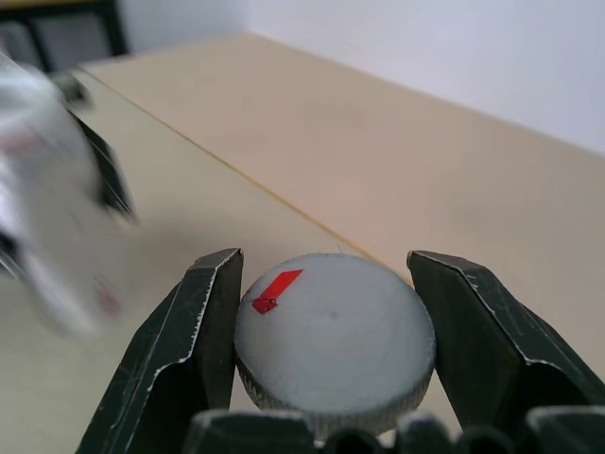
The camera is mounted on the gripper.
pixel (579,362) z-depth ... 5.8 centimeters
round grey lid pixel ... (332,338)
